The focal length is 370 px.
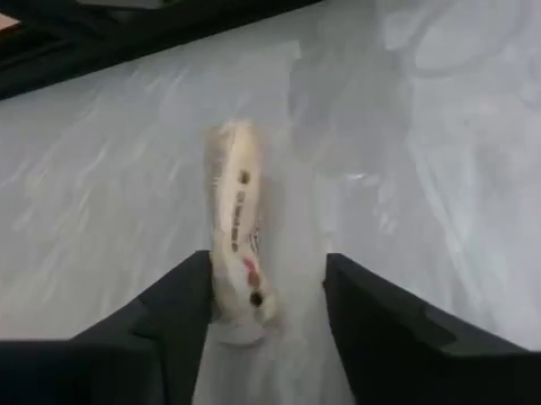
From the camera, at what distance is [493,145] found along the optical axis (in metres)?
0.12

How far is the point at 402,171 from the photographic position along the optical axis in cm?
11.8

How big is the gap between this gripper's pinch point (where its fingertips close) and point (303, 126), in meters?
0.06

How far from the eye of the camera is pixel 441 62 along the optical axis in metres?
0.14

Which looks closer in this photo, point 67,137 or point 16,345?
point 16,345

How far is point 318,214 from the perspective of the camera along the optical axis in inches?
4.59

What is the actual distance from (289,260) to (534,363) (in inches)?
2.60

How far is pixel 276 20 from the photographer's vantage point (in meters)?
0.18

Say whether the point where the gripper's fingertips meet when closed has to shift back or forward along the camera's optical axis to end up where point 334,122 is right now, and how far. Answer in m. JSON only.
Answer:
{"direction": "forward", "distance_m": 0.026}

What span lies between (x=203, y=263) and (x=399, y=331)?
0.05 m

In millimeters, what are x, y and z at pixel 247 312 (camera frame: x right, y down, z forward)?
(-6, 28, 92)

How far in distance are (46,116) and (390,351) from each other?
0.669 ft

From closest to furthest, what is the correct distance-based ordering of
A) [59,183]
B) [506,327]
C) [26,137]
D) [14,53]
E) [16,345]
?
[16,345]
[506,327]
[59,183]
[26,137]
[14,53]

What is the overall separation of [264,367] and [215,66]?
13.7 cm

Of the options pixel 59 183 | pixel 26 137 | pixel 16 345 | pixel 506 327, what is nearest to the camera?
pixel 16 345

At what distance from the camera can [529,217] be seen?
4.00 inches

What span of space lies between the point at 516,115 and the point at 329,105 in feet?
0.19

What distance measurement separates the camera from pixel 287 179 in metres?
0.12

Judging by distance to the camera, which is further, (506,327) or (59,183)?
(59,183)

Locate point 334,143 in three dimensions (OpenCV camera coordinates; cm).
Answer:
(2.2, -2.1, 13.0)

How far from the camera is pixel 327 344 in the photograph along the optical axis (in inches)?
3.64

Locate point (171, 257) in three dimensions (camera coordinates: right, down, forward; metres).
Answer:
(-0.033, 0.018, 0.119)

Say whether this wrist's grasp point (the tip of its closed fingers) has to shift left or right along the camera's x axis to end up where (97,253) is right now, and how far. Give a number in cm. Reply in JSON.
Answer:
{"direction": "left", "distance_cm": 6.4}

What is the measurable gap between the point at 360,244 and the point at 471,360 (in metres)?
0.06

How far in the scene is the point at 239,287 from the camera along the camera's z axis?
0.09m

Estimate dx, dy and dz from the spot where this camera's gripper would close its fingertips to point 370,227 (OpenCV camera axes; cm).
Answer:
(2.9, -1.2, 0.1)
